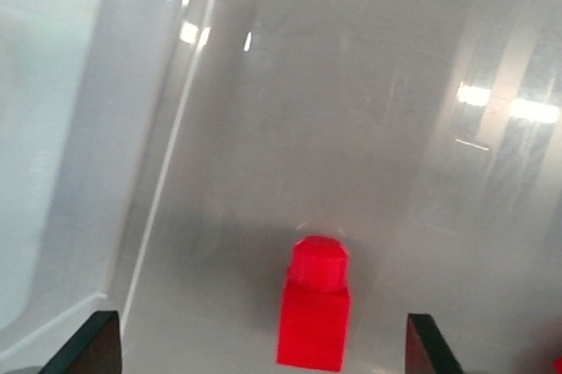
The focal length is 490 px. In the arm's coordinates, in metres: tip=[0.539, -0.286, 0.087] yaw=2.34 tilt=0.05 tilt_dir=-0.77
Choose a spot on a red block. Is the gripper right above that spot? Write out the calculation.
Red block: at (316, 300)
Going straight down, the gripper lands at: (282, 261)
Offset right in the picture ≈ 0.018 m
Offset up in the picture ≈ -0.007 m
Picture right, in the arm's axes = (cos(yaw), sin(yaw)) = (cos(2.34), sin(2.34)) = (-0.696, 0.718)
Picture up, in the arm's axes = (-sin(yaw), cos(yaw)) = (-0.718, -0.696)
Move = offset right * picture right + offset up * picture up = 0.018 * (-0.696, 0.718) + (-0.007) * (-0.718, -0.696) = (-0.008, 0.018) m
Goal = tip + move = (0.539, -0.286) + (-0.008, 0.018) = (0.531, -0.268) m
Distance to move = sqrt((-0.008)^2 + 0.018^2) = 0.01970 m
Lined up (within 0.02 m)? 0.01970 < 0.02, so yes
